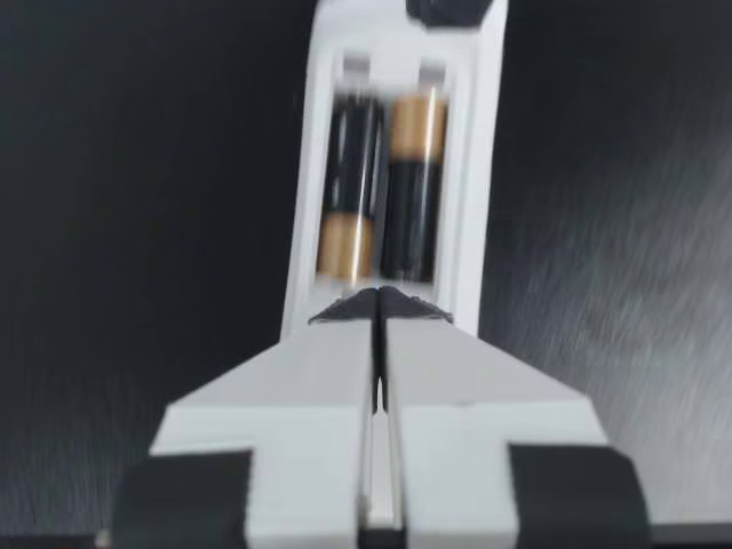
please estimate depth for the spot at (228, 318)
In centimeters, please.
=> approx. 21.9 cm
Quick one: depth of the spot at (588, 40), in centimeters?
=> approx. 22.6 cm
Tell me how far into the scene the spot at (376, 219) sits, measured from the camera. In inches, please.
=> approx. 7.8 in
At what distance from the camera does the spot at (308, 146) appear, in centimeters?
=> approx. 20.1 cm
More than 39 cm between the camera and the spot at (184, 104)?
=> no
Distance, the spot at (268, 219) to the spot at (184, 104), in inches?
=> approx. 1.7 in
